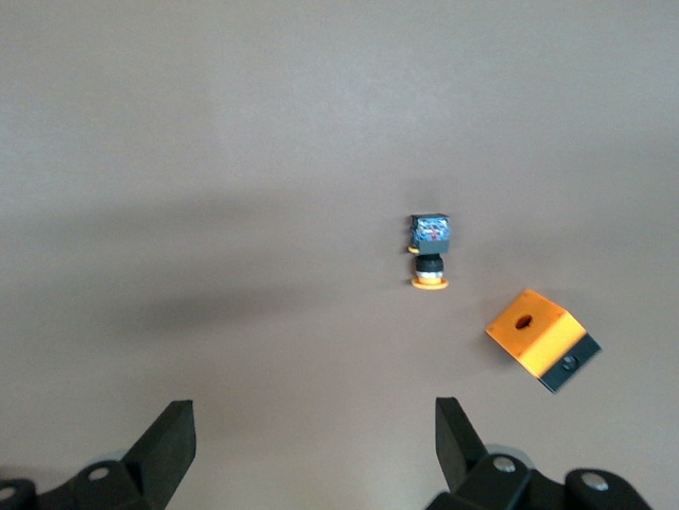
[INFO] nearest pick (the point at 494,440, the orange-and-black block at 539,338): orange-and-black block at 539,338
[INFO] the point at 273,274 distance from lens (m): 0.434
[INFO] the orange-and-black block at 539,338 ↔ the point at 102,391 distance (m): 0.467
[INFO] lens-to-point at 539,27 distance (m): 0.400
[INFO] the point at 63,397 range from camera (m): 0.442
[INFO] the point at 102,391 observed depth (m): 0.445
